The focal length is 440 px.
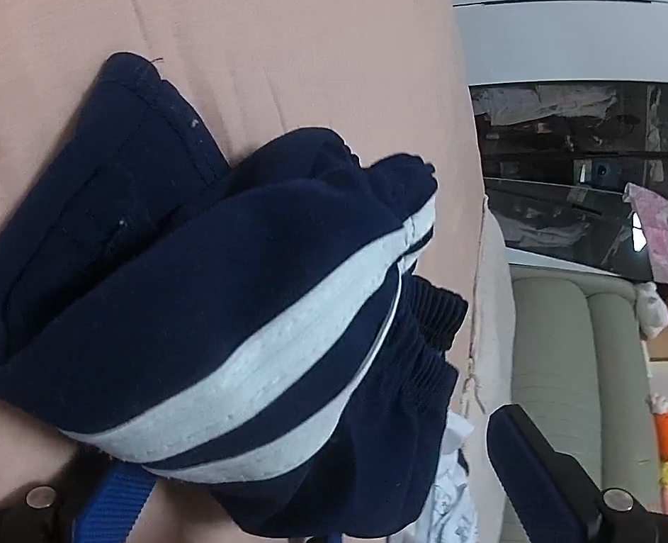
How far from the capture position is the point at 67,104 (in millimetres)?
102

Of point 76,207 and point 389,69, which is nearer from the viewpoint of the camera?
point 76,207

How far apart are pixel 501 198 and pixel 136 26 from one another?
2.21 m

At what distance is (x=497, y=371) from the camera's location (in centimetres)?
98.5

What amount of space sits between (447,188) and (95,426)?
2.219 ft

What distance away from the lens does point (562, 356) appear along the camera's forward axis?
124.3cm

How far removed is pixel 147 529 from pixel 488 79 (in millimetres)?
1991

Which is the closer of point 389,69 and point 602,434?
point 389,69

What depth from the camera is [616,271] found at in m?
2.08

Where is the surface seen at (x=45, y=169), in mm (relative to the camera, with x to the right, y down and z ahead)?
(-76, -28, 97)

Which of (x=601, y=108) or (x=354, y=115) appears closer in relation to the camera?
(x=354, y=115)

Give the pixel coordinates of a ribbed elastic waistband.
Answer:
(431, 374)

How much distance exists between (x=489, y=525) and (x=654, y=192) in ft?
5.90

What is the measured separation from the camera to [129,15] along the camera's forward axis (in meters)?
0.12

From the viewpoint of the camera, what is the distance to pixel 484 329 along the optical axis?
95.3 cm

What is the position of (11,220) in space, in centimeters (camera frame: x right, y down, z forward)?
(-7.7, -1.3, 8.4)

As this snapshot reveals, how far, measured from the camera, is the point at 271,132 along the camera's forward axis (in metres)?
0.21

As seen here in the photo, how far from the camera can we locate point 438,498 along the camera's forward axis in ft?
1.28
